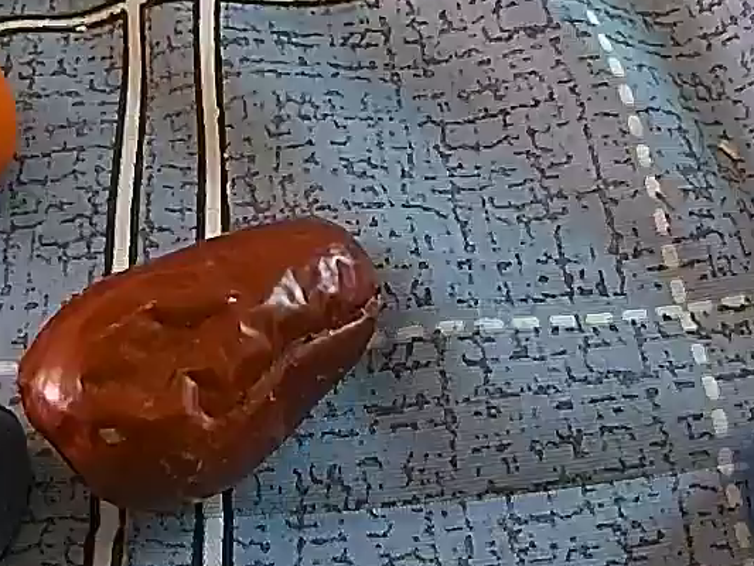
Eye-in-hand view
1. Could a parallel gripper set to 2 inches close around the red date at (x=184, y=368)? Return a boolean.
true
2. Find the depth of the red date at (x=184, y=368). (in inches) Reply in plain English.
Looks like 3.7 inches.
